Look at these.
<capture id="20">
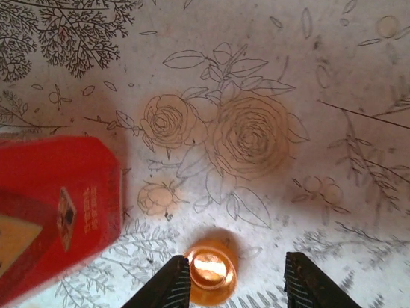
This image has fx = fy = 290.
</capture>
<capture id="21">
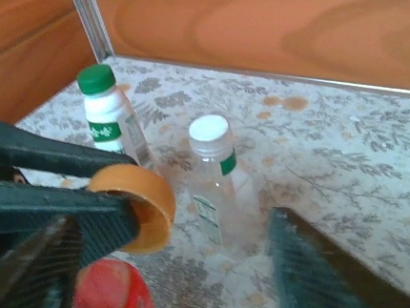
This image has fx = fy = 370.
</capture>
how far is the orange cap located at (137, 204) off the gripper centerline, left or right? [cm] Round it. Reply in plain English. Something like 1 cm to the left.
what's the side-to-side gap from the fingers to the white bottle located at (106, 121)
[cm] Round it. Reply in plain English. For the white bottle located at (106, 121): 7 cm to the left.
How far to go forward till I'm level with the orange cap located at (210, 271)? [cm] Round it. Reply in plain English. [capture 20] Approximately 4 cm.
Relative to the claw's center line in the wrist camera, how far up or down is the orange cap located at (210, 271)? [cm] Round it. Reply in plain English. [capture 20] I'd say 4 cm down.
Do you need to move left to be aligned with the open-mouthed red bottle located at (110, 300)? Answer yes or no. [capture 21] yes
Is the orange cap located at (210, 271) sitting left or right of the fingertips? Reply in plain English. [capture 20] It's left for the orange cap located at (210, 271).
